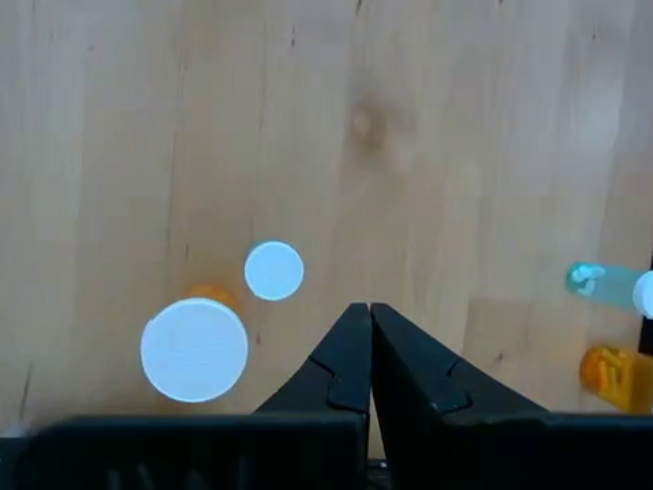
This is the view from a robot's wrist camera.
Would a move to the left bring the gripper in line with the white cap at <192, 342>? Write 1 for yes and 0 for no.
1
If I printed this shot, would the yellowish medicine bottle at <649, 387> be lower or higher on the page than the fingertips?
The yellowish medicine bottle at <649, 387> is lower in the shot.
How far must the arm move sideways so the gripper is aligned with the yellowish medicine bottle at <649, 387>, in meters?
Approximately 0.182 m to the right.
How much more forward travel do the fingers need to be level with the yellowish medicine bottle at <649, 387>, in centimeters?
That'd be 11.9 cm.
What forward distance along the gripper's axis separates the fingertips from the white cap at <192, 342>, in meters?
0.069 m or so.
